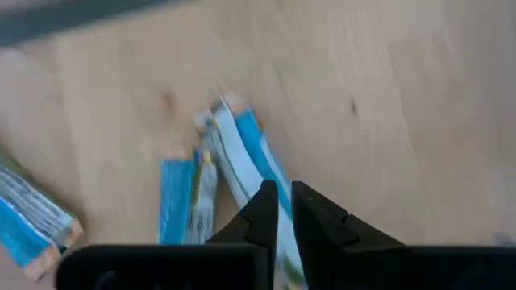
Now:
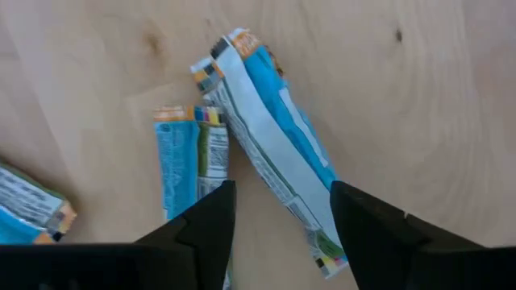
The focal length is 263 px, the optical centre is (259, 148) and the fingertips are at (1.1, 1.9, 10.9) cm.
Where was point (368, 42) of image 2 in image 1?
[331, 110]
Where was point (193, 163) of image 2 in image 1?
[187, 193]
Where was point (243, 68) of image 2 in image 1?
[233, 123]
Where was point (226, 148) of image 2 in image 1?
[215, 183]
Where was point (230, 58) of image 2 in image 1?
[224, 115]
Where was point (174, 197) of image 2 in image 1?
[167, 220]
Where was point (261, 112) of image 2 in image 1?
[244, 156]
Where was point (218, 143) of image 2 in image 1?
[209, 179]
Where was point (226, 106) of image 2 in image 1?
[217, 150]
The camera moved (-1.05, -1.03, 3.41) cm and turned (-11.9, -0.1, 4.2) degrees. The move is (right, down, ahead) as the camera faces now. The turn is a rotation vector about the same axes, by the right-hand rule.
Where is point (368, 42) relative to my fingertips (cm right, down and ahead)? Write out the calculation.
In image 1: (331, 110)
Lens distortion: small
Without the rotation = (331, 110) rotated by (11.9, 0.1, -4.2) degrees = (330, 46)
Parallax in x = 330 - 368 = -38 px
Pixels from centre = 330 - 259 = 71 px
Depth = (focal length * move right - pixels from centre * move ahead) / parallax = (263 * (-1.05) - 71 * 3.41) / (-38) = (-276.15 - 242.11) / (-38) = -518.26 / (-38) = 13.6 cm
Right of the camera = (x - centre x) * depth / focal length = (368 - 259) * 13.6 / 263 = 5.6 cm
Down from the camera = (y - centre y) * depth / focal length = (42 - 148) * 13.6 / 263 = -5.5 cm
From the fingertips = (right, down, depth) - fingertips = (5.6, -5.5, 13.6) - (1.1, 1.9, 10.9) = (4.5, -7.4, 2.7) cm
Between the fingers? no
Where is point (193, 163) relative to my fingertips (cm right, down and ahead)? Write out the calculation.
In image 1: (187, 193)
Lens distortion: small
Without the rotation = (187, 193) rotated by (11.9, 0.1, -4.2) degrees = (190, 143)
Parallax in y = 143 - 163 = -20 px
Pixels from centre = 143 - 148 = -5 px
Depth = (focal length * move down - pixels from centre * move ahead) / parallax = (263 * (-1.03) - (-5) * 3.41) / (-20) = (-270.89 - (-17.05)) / (-20) = -253.84 / (-20) = 12.7 cm
Right of the camera = (x - centre x) * depth / focal length = (193 - 259) * 12.7 / 263 = -3.2 cm
Down from the camera = (y - centre y) * depth / focal length = (163 - 148) * 12.7 / 263 = 0.7 cm
From the fingertips = (right, down, depth) - fingertips = (-3.2, 0.7, 12.7) - (1.1, 1.9, 10.9) = (-4.3, -1.2, 1.8) cm
Between the fingers? no
